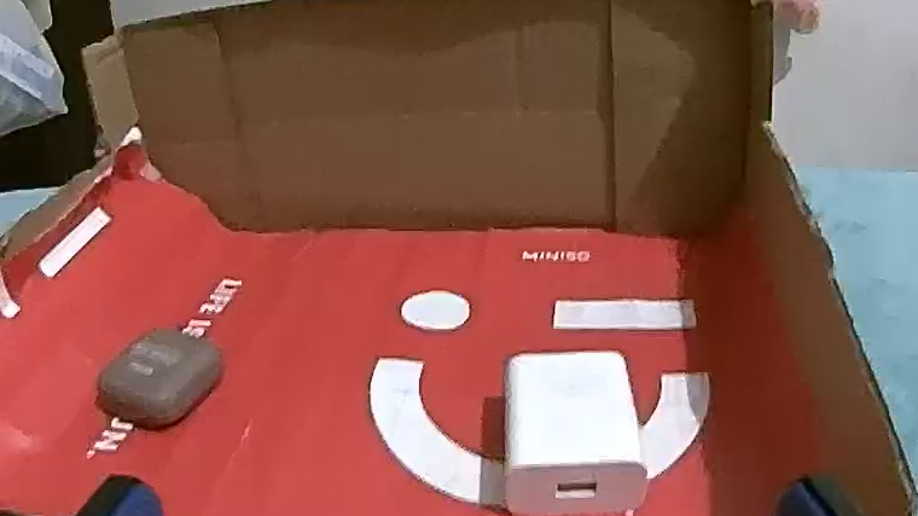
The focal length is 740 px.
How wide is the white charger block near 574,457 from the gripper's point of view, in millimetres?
44 mm.
